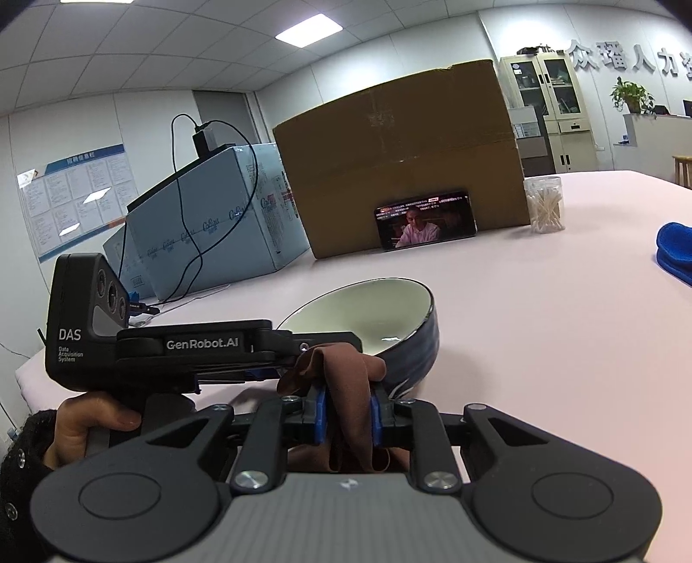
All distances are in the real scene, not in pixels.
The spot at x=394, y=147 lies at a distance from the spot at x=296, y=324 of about 38.7 centimetres.
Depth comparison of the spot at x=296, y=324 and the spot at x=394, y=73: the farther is the spot at x=394, y=73.
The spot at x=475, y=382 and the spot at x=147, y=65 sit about 355.1 centimetres from each other.
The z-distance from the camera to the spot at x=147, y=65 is 196.4 centimetres.
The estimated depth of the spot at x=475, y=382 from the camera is 19.9 centimetres.
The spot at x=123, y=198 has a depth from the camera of 237.5 centimetres.
